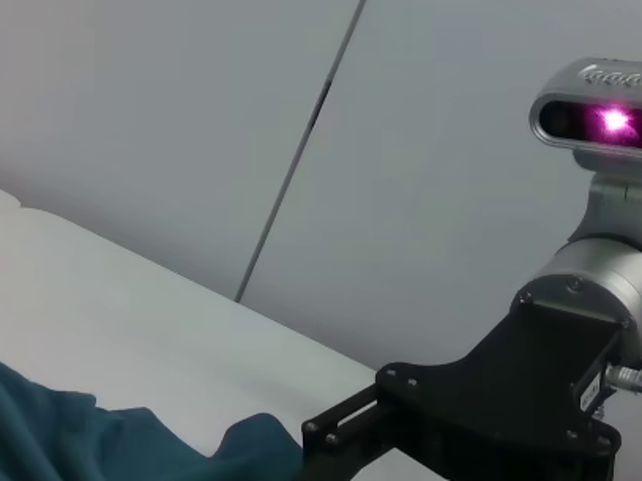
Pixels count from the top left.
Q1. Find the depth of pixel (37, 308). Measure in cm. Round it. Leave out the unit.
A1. 62

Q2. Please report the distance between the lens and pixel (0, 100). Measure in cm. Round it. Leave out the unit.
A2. 88

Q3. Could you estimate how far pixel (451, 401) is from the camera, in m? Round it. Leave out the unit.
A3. 0.36

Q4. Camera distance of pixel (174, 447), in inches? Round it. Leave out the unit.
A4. 18

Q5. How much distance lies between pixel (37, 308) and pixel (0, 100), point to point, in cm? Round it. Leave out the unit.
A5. 33

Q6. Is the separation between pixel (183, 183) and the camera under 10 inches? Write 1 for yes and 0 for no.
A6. 0

